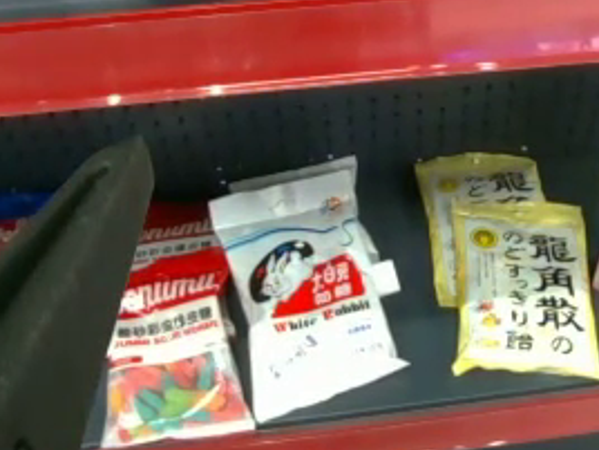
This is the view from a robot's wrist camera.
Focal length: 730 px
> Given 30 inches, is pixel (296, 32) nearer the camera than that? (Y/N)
Y.
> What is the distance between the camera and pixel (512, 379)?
I'd estimate 25.5 inches.
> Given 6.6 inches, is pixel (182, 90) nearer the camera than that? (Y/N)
N.
